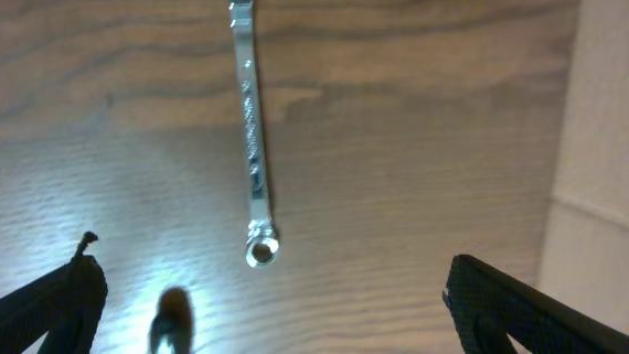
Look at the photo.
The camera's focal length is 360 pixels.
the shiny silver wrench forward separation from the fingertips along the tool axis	9.9 centimetres
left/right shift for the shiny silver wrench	0.7 centimetres to the left
